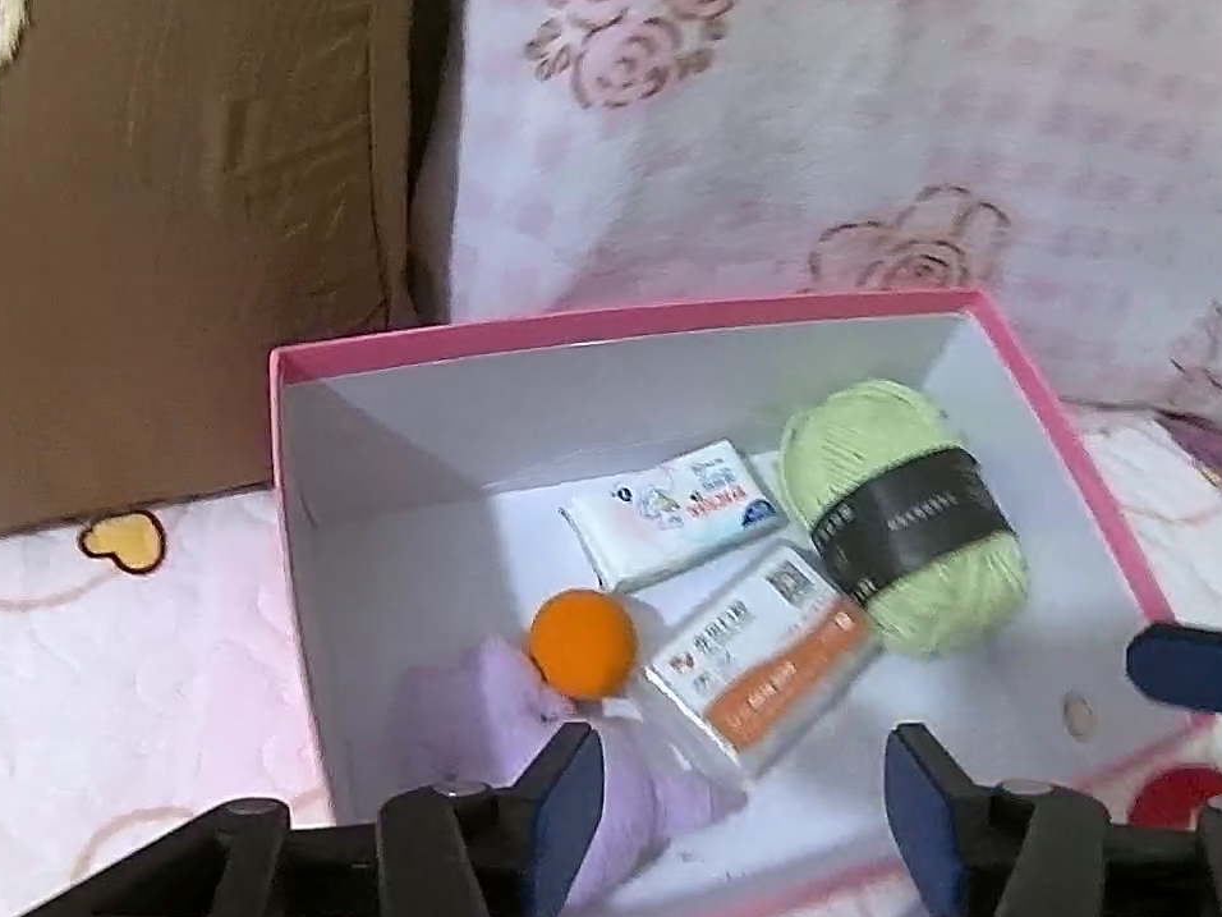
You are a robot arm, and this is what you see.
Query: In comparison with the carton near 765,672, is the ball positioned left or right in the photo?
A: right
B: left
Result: B: left
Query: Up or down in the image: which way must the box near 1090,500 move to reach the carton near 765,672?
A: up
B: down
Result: B: down
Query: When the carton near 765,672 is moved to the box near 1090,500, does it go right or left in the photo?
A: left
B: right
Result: B: right
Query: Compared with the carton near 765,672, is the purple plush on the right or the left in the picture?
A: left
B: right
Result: A: left
